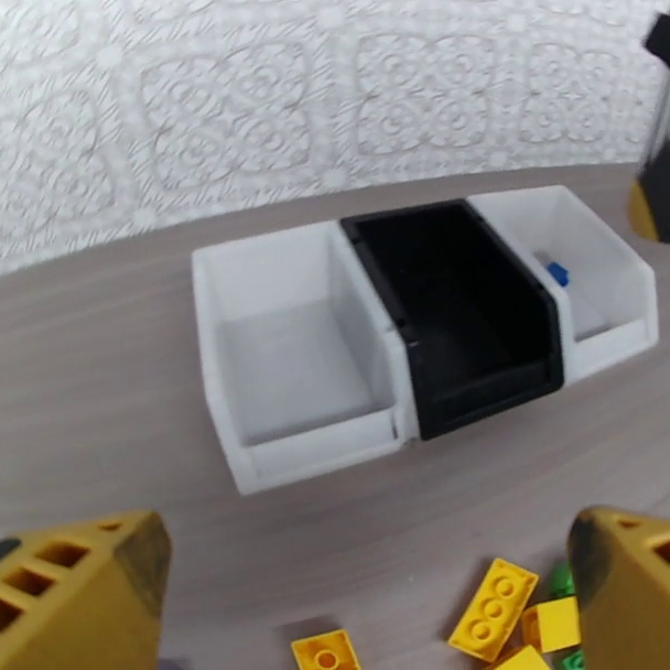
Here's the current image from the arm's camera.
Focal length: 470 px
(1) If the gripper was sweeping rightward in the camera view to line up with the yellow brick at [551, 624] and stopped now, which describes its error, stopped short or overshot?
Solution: stopped short
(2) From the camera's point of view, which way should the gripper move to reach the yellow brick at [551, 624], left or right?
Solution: right
